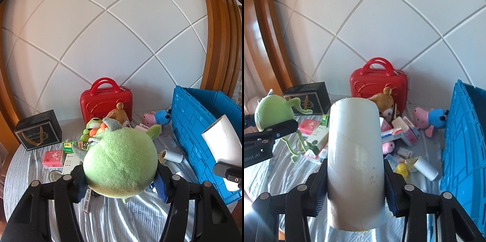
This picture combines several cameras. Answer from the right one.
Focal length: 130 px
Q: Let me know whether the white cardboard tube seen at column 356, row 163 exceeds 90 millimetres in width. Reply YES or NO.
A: NO.
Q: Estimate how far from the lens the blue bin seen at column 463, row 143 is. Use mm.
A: Approx. 241 millimetres.
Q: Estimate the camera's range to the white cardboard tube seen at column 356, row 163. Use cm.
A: Approx. 9.1 centimetres.
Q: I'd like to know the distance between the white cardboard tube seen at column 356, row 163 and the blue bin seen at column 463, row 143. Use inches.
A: Approx. 11.7 inches.
